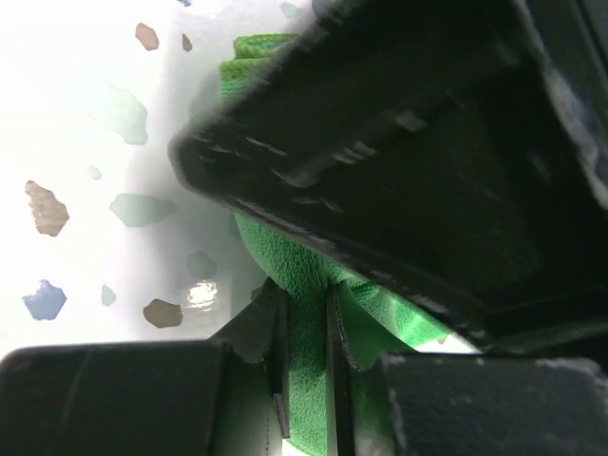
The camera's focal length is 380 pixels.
The estimated depth of point (28, 196) from the camera is 12.0 cm.
Of point (511, 287) and point (279, 311), the more distant from the viewpoint is point (279, 311).
Point (21, 42) sits 10.9 cm from the camera.
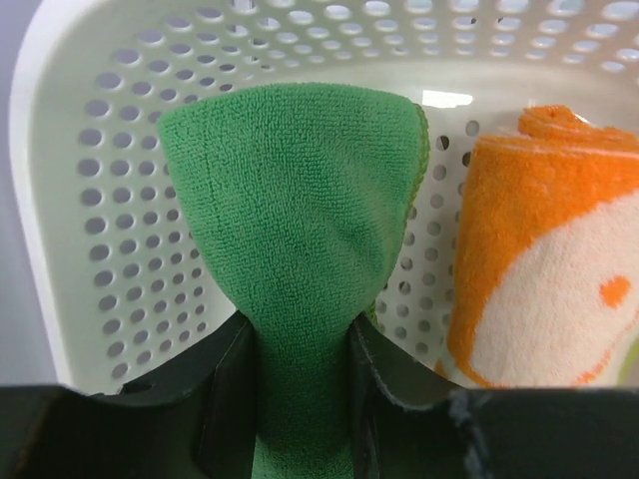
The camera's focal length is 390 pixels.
The estimated depth of point (256, 324) from the camera is 11.0 cm.
Of point (448, 361) and point (445, 274), the more distant from the viewpoint is point (445, 274).
Point (183, 43) sits 13.6 cm from the camera.
